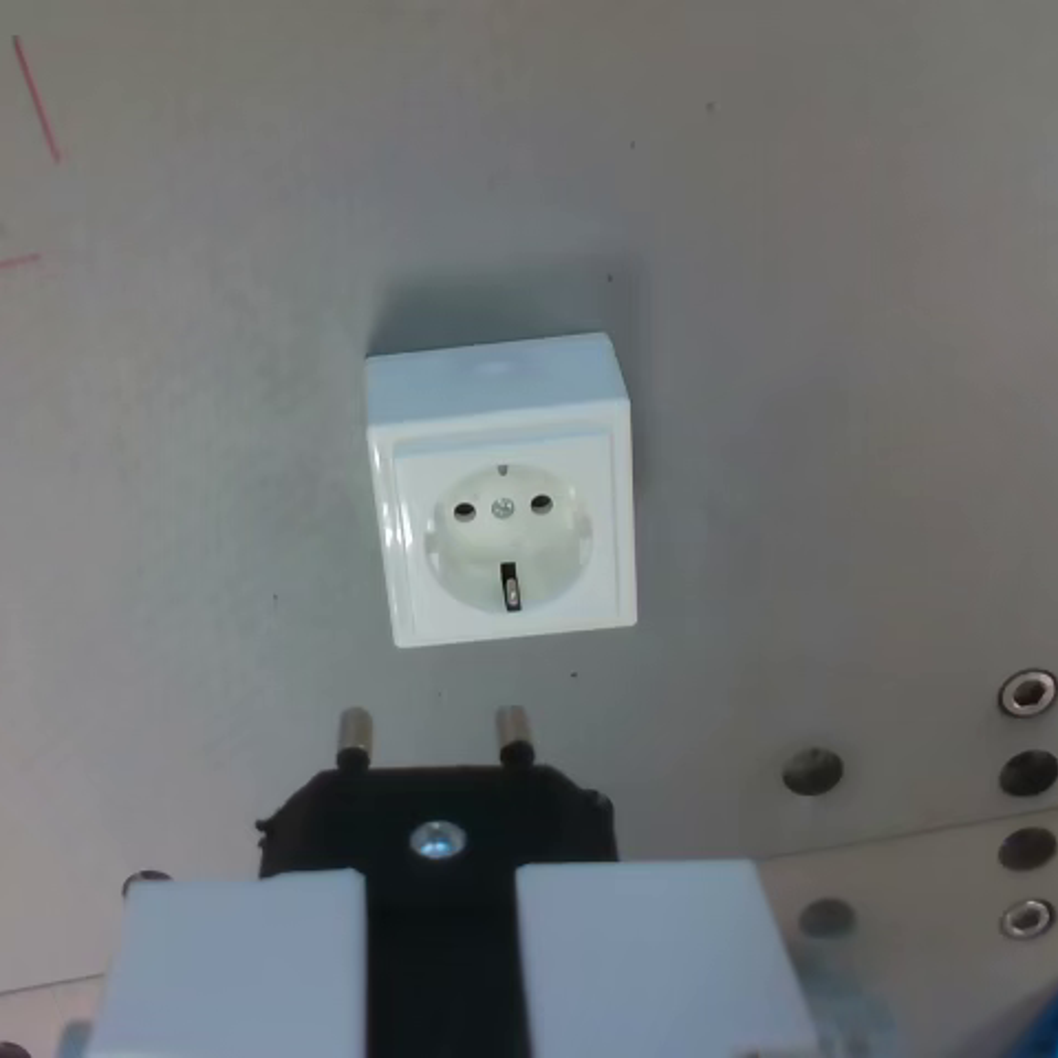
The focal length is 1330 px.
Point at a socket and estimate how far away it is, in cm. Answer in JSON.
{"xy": [499, 441], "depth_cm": 30.5}
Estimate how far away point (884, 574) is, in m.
0.378
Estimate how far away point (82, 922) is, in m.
0.431
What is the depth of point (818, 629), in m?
0.386
